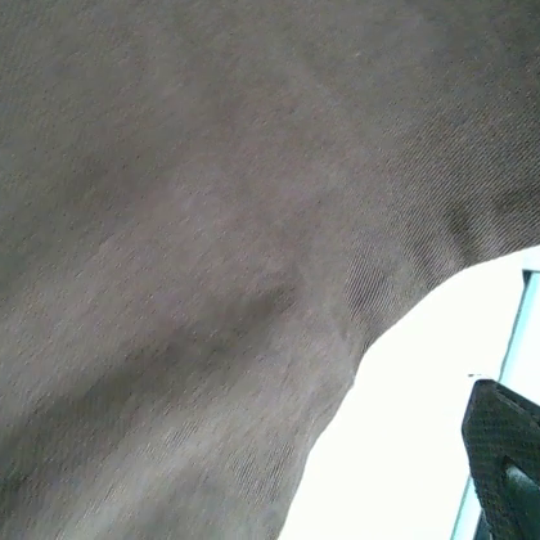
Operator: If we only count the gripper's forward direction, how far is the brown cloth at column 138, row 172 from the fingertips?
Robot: 5.2 centimetres
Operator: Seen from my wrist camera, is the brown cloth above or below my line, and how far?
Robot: Up 2.9 centimetres
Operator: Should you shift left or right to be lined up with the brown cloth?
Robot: Left
